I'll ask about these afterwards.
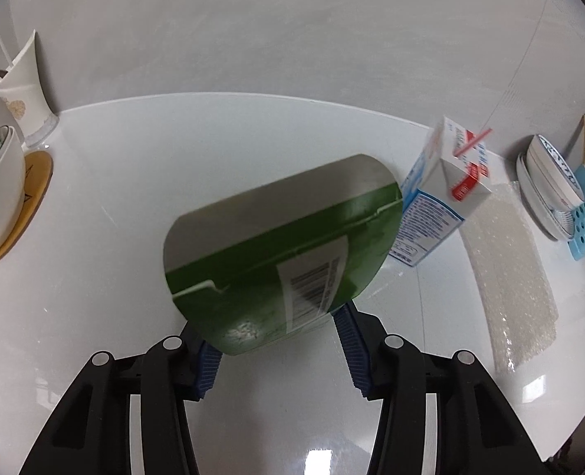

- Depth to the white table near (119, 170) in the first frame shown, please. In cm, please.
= 21.6
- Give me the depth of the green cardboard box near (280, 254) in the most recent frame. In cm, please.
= 4.7
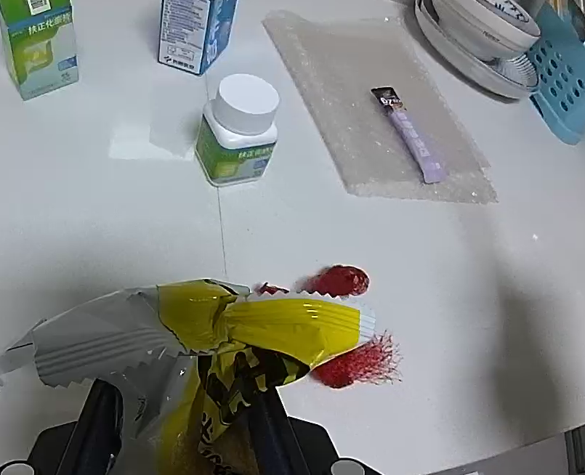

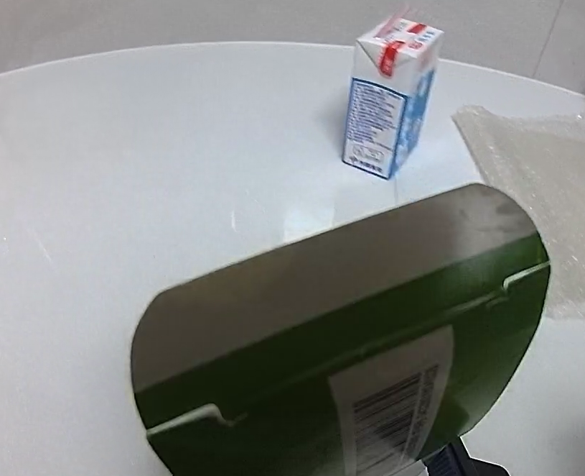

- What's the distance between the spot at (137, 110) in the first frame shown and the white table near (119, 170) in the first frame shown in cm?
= 12.1
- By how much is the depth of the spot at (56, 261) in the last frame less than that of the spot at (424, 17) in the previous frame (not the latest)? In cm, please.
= 20.2
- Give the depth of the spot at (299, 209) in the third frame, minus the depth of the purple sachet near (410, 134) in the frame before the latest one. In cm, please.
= -6.8
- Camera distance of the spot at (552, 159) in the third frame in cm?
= 36.1
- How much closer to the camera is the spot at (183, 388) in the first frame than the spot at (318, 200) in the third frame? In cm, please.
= 25.3
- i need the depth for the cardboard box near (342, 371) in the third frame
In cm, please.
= 4.8
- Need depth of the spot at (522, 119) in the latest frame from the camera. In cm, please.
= 40.0
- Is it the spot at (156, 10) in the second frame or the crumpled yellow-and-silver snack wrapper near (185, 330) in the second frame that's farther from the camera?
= spot at (156, 10) in the second frame
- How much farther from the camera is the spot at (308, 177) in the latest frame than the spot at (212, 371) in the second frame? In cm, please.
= 22.6
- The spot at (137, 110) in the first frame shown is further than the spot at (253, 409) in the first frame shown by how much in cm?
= 13.2
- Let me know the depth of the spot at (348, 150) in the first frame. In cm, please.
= 26.5
